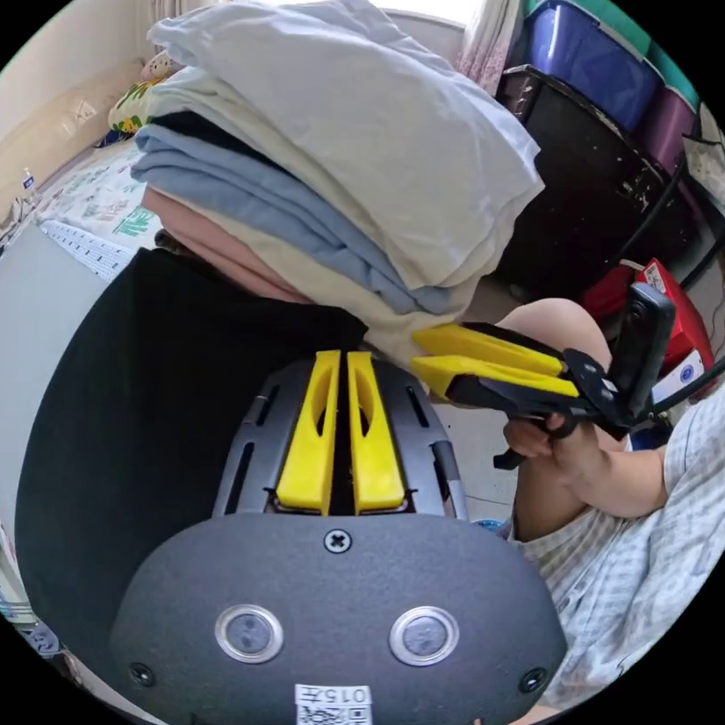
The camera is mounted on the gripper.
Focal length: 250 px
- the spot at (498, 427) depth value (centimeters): 76.6
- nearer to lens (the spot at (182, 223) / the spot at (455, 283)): spot at (455, 283)
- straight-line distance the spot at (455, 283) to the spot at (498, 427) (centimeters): 77.5
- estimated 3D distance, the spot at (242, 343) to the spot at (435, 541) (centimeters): 18.1
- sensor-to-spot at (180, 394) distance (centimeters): 15.6
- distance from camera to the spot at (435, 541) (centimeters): 4.7
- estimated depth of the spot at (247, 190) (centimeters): 17.1
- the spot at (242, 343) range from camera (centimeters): 17.9
